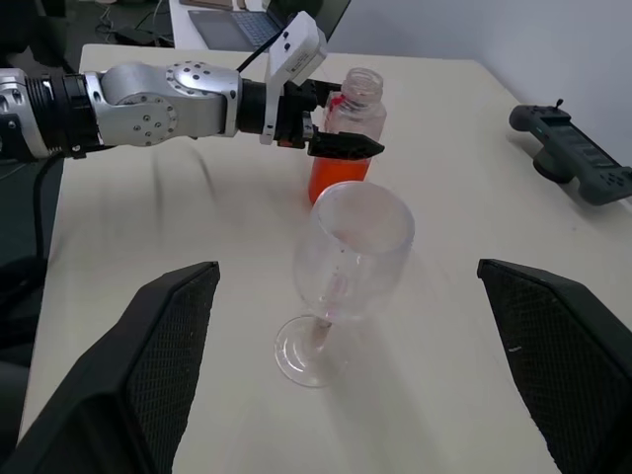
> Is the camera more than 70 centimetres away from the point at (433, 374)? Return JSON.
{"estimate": false}
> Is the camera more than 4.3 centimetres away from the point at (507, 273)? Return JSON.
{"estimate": true}
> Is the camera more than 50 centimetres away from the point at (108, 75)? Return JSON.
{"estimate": false}
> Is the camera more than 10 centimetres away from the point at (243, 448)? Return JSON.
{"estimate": true}
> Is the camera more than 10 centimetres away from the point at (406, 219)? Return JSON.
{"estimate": true}
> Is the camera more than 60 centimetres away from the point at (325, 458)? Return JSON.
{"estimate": false}
